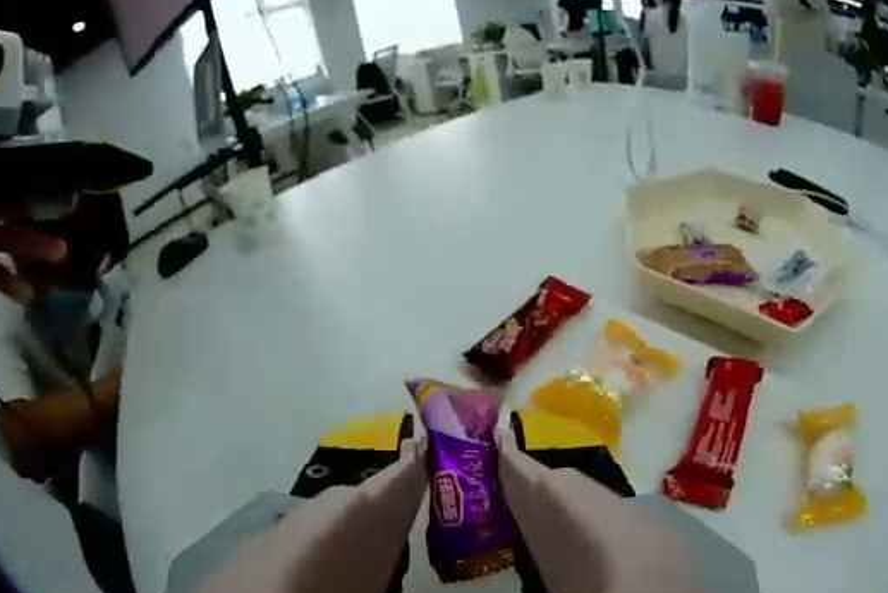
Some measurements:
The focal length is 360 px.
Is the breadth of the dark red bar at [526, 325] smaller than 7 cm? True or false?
True.

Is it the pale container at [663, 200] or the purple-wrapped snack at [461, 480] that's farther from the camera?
The pale container.

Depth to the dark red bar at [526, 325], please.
21.5 cm.

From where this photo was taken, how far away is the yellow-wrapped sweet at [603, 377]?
16.5 cm.

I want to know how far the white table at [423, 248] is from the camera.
33.8 cm.

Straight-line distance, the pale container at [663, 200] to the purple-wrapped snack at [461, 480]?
30.1 cm.

